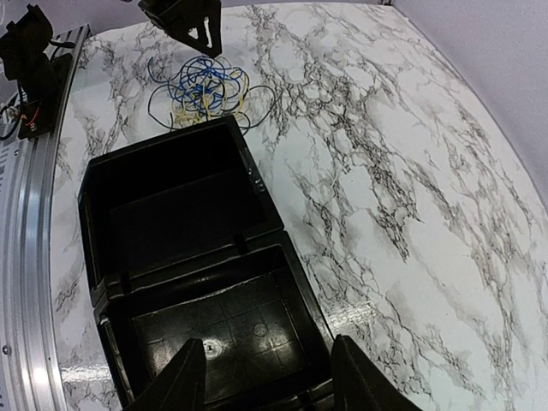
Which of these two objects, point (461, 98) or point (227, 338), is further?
point (461, 98)

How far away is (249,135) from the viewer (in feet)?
1.151

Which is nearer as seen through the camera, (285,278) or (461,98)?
(285,278)

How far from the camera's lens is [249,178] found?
9.17 inches

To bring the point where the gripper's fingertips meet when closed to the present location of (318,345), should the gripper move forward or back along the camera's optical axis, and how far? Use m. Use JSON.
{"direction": "forward", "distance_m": 0.096}

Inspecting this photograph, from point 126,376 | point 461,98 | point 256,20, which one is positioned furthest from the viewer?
point 256,20

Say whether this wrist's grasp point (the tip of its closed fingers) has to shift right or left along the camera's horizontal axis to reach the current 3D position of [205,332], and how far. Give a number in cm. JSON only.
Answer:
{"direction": "left", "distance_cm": 5.7}

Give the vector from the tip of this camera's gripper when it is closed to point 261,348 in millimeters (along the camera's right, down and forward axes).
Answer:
(-6, 79, 150)

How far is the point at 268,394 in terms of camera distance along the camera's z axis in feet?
0.619

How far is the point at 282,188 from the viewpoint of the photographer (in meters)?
0.321

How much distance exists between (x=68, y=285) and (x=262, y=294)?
20.6cm

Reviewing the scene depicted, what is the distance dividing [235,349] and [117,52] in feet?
1.626

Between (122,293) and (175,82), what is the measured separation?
31.5cm

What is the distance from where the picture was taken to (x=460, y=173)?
0.349 metres

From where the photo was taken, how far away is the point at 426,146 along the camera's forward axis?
36.5 cm

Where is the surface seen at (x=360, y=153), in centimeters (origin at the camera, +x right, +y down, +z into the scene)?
(11.6, -6.1, 34.9)

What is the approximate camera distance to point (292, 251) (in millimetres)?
208

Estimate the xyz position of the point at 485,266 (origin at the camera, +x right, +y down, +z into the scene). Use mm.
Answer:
(271, 79, 291)

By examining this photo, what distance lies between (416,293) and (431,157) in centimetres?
18.9

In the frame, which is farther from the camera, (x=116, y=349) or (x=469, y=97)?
(x=469, y=97)

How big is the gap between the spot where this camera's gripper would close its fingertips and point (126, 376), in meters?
0.170

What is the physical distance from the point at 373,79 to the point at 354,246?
28.1 cm

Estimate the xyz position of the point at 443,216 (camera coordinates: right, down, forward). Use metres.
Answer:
(0.216, 0.016, 0.318)

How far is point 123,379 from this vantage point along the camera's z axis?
0.615ft

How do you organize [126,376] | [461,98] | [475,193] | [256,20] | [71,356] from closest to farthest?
[126,376] < [71,356] < [475,193] < [461,98] < [256,20]

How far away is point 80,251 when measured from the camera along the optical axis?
0.273 m

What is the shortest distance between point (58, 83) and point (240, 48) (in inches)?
12.15
